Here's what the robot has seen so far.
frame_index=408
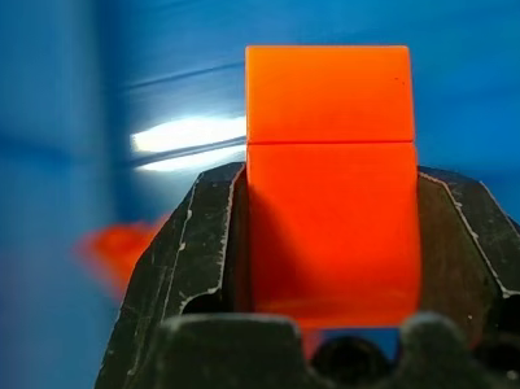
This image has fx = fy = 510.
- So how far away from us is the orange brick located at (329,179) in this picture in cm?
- approx. 9.3cm
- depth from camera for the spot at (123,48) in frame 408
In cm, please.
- approx. 16.8cm
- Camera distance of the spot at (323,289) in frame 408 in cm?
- approx. 9.2cm
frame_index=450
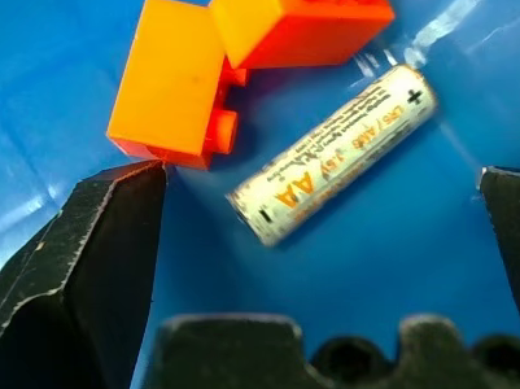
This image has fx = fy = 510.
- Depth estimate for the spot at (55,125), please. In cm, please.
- approx. 11.3cm
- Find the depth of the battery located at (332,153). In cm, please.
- approx. 10.0cm
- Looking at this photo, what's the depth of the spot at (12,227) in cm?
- approx. 10.9cm
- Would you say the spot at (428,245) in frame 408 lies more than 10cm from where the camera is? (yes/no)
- no
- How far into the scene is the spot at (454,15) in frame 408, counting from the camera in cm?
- approx. 15.0cm
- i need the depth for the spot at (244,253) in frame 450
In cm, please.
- approx. 10.8cm
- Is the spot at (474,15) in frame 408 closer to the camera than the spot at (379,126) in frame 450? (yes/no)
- no
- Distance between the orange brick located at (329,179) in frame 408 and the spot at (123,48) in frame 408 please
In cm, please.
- approx. 10.4cm
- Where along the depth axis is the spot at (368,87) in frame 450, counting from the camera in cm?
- approx. 10.5cm
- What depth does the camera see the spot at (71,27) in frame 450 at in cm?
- approx. 11.8cm
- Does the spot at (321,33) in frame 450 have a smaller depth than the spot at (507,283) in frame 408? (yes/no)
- no
